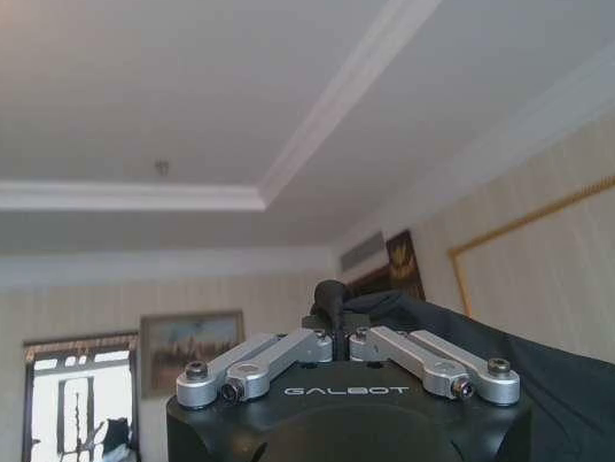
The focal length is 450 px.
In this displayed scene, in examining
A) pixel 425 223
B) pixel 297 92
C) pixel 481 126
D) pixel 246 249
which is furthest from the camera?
pixel 246 249

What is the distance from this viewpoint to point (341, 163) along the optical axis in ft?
8.657

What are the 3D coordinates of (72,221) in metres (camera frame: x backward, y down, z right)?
(-2.836, -0.062, -1.478)

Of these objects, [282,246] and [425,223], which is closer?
[425,223]

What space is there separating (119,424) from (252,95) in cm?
251.8

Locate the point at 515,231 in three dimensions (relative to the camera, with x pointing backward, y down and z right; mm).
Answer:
(-2449, 2, 1132)

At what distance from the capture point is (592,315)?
206.8 centimetres

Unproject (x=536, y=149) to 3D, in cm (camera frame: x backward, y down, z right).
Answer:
(-231.9, -42.0, 118.6)

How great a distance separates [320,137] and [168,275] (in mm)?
2024

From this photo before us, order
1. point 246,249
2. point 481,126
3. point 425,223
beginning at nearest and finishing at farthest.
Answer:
point 481,126
point 425,223
point 246,249

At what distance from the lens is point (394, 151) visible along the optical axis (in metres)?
2.601

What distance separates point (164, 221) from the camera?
3.092m

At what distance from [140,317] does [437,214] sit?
2.362m

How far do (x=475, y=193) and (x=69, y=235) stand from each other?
2654 mm

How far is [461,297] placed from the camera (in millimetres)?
2830

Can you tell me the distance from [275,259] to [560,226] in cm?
248.7

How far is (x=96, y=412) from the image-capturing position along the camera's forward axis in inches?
124.85

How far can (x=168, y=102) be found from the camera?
78.94 inches

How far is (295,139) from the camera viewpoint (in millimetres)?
2501

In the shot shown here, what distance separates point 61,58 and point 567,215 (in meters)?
2.302

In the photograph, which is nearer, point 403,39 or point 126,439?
point 403,39

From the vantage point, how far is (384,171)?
112.76 inches

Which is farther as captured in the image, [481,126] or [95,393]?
[95,393]
